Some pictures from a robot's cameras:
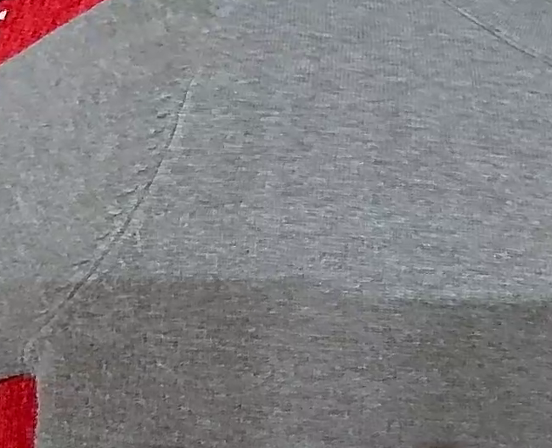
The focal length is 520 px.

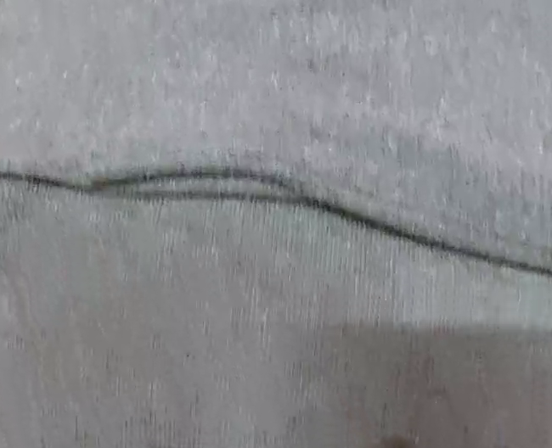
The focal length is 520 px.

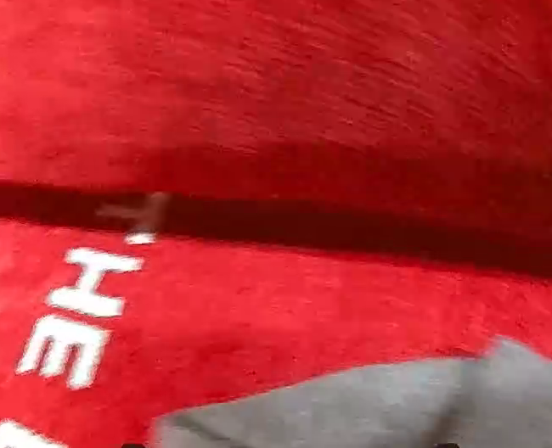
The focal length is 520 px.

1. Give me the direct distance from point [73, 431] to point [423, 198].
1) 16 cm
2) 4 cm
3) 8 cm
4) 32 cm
1
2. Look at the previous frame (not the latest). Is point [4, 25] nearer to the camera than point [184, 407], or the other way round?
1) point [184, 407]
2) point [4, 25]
1
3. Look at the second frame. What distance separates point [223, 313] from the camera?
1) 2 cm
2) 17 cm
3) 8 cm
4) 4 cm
2
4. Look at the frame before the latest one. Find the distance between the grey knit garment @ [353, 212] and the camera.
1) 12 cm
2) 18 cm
2
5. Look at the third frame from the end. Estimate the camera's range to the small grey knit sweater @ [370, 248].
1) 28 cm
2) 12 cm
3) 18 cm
3
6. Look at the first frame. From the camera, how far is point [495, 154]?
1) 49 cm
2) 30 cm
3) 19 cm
3
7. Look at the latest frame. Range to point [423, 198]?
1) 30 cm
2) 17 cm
2
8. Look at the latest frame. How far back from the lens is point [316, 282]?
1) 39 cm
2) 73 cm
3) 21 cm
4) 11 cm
3
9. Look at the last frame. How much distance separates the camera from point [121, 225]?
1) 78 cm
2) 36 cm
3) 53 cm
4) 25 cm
4
